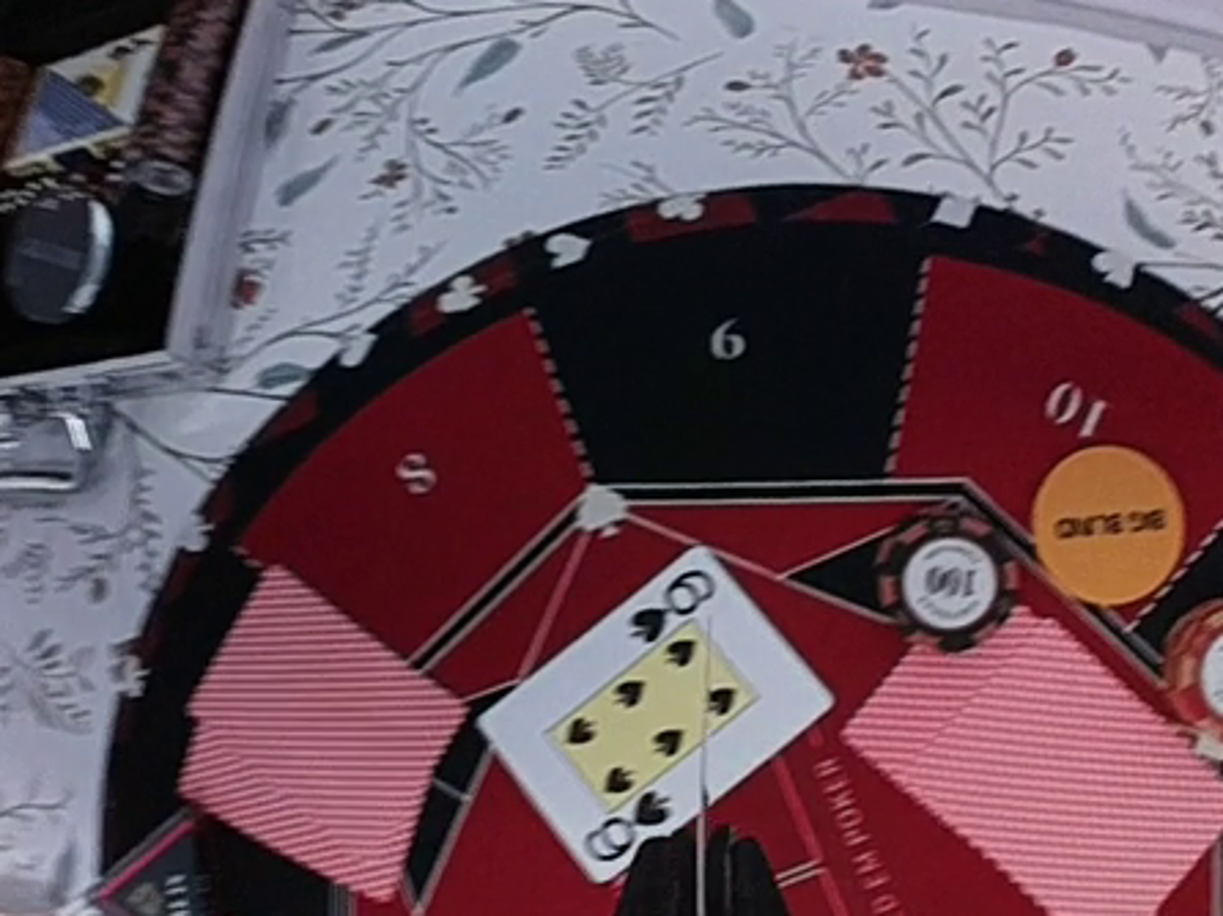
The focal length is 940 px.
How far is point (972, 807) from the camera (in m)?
0.241
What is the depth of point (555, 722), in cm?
26.6
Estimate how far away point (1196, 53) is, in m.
0.320
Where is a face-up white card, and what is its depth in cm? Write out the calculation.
Location: (681, 673)
Edge pixels: (588, 633), (718, 796)
Apparent size = √((718 - 588)² + (796 - 633)²) = 208 px
Real size ≈ 6.2 cm
Depth = focal length · real size / apparent size = 940 · 6.2 / 208 = 28.0 cm
